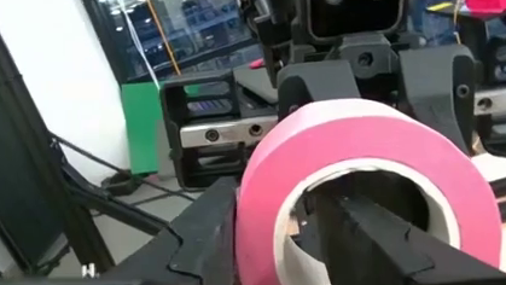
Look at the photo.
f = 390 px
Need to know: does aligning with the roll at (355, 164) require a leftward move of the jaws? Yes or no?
No
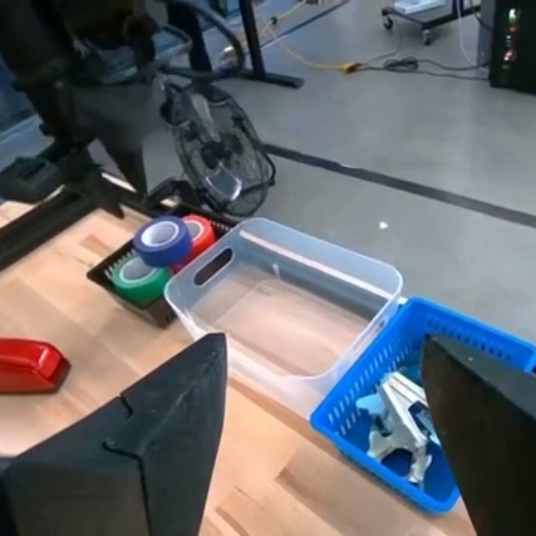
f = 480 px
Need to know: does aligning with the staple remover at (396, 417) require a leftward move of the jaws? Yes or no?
No
